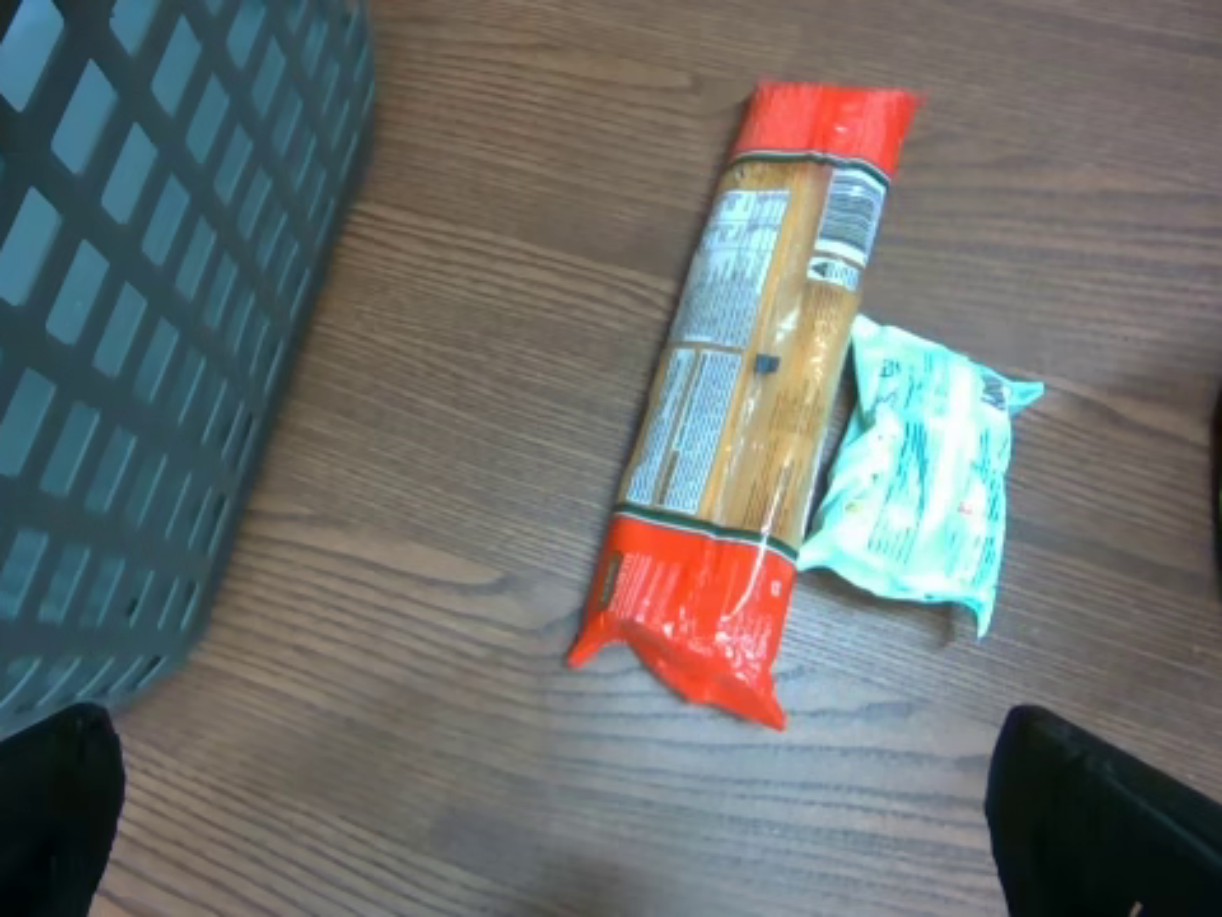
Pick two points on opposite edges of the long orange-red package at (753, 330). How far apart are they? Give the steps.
Actual size ~ 28.4 cm
Endpoints: (676, 690), (807, 85)
Size in the image = sqrt((807 - 676)**2 + (690 - 85)**2) = 619 px
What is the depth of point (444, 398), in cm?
39.5
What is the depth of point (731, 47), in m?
0.44
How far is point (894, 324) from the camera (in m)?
0.39
